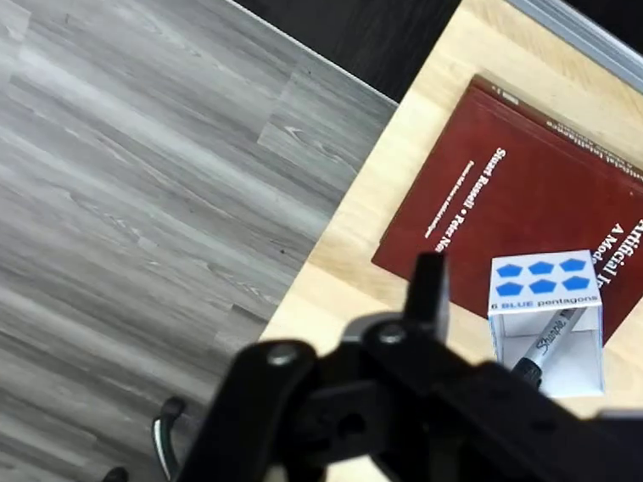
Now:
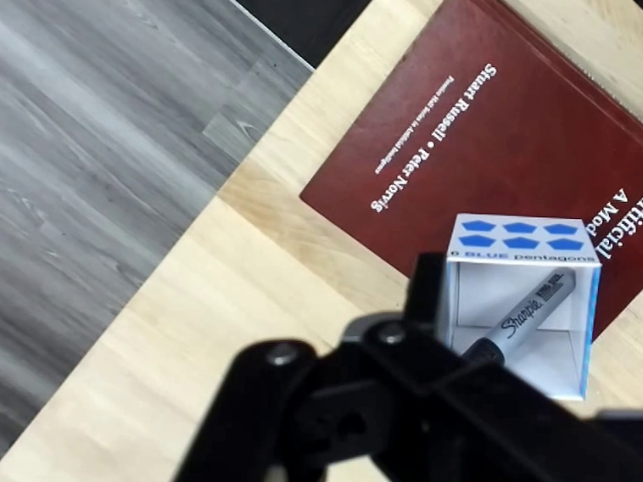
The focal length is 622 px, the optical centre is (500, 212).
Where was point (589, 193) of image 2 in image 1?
[591, 230]
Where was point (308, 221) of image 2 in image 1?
[379, 271]
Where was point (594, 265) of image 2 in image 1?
[596, 304]
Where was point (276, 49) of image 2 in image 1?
[308, 58]
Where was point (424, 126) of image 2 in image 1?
[457, 198]
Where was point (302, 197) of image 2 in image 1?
[373, 260]
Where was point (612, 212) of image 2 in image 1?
[612, 241]
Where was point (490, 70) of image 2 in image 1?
[501, 152]
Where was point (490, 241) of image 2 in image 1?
[519, 288]
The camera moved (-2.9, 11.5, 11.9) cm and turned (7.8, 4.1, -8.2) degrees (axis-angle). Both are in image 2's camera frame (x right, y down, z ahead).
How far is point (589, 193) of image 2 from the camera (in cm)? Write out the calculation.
In image 1: (591, 230)
Lens distortion: small
Corrected for the turn = (591, 230) rotated by (-7.8, -4.1, 8.2) degrees = (537, 325)
Shift in y = 325 − 193 = 132 px
Pixels from centre = 325 − 212 = 113 px
Depth = (focal length × move down − pixels from centre × move ahead) ÷ shift = (622 × 11.5 − 113 × 11.9) ÷ 132 = (7153 − 1344.7) ÷ 132 = 5808.3 ÷ 132 = 44.0 cm
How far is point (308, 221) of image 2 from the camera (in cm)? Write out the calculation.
In image 1: (379, 271)
Lens distortion: small
Corrected for the turn = (379, 271) rotated by (-7.8, -4.1, 8.2) degrees = (315, 338)
Shift in y = 338 − 221 = 117 px
Pixels from centre = 338 − 212 = 126 px
Depth = (focal length × move down − pixels from centre × move ahead) ÷ shift = (622 × 11.5 − 126 × 11.9) ÷ 117 = (7153 − 1499.4) ÷ 117 = 5653.6 ÷ 117 = 48.3 cm
